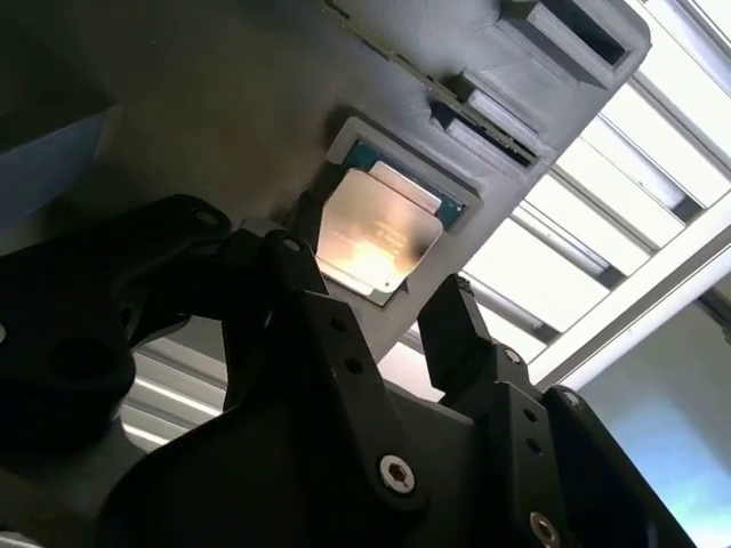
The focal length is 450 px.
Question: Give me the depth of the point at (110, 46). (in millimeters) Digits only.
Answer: 144

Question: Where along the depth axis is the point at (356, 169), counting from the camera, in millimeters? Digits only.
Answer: 153

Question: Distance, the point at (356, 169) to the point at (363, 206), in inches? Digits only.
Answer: 0.5

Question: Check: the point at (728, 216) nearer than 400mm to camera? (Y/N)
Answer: Y

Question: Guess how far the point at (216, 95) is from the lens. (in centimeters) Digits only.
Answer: 15.3

